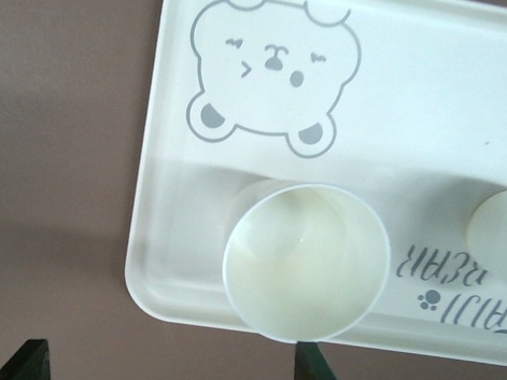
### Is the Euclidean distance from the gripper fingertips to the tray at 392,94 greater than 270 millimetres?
no

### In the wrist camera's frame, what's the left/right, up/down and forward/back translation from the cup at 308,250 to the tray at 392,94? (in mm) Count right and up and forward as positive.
[+47, +96, -16]

